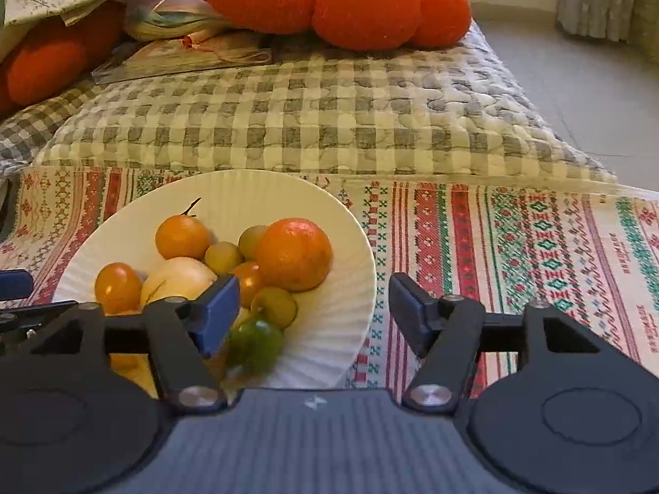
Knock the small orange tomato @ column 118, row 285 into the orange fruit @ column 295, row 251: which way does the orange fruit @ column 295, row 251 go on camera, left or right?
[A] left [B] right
[B] right
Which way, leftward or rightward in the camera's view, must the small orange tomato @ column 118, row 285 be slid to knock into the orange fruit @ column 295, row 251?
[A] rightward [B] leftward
[A] rightward
